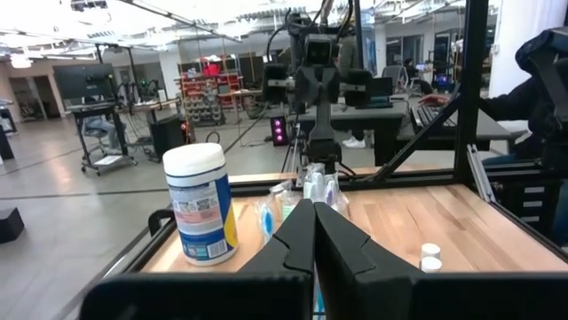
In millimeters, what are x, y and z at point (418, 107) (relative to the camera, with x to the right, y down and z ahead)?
(575, -244, 1250)

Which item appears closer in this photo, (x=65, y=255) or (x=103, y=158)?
(x=65, y=255)

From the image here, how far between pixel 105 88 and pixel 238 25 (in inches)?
89.26

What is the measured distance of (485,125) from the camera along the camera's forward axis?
989 millimetres

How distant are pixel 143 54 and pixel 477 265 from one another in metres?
5.136

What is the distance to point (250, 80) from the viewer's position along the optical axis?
468.2cm

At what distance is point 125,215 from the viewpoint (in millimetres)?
2340

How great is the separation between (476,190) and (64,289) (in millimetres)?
2019

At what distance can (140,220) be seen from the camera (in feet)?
7.332

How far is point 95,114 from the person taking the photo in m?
3.312

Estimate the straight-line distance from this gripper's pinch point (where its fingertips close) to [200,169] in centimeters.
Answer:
40.0

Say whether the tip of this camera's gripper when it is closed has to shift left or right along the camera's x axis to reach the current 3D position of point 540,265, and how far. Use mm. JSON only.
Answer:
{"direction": "right", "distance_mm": 395}

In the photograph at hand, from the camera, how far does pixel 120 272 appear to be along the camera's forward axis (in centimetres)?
51.3

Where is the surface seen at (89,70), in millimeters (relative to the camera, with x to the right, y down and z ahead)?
(-2196, -1026, 3166)

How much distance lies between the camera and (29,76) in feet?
14.686

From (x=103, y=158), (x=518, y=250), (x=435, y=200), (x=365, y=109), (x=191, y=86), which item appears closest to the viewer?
(x=518, y=250)

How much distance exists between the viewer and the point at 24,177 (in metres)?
3.545

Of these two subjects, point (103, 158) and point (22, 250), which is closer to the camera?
point (22, 250)

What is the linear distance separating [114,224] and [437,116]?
236.0cm

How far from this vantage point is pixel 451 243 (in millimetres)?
524

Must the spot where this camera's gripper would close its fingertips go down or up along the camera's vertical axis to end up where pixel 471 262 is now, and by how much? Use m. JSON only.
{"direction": "down", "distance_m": 0.146}

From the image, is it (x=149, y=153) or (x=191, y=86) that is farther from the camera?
(x=191, y=86)

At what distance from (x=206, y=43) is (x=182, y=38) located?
0.370 metres

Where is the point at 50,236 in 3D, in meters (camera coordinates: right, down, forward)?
(-1.771, 0.552, 2.130)

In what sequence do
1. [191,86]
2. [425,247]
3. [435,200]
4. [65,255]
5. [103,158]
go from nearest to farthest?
1. [425,247]
2. [435,200]
3. [65,255]
4. [103,158]
5. [191,86]

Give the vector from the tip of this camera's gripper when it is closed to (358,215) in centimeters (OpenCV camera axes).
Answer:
(15.1, 9.9, 53.9)

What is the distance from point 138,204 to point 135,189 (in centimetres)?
39.4
